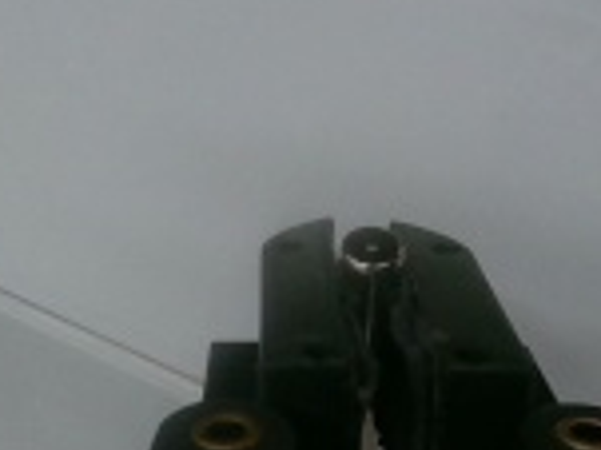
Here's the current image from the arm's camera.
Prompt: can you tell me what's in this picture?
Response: a black gripper is holding a small dark round-topped object with a shiny rim, in front of a plain grey background.

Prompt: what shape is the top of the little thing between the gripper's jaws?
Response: round, like a disc

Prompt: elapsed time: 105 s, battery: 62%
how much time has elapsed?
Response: 105 seconds have elapsed.

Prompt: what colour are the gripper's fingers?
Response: the gripper's fingers are black.

Prompt: camera to the point near column 368, row 256 longer than camera to the spot at column 455, row 380? (yes/no)
Response: Yes

Prompt: Quick one: the spot at column 491, row 5 or the spot at column 435, row 276, which is farther out from the camera? Reply in plain English.
Response: The spot at column 491, row 5 is the farther one.

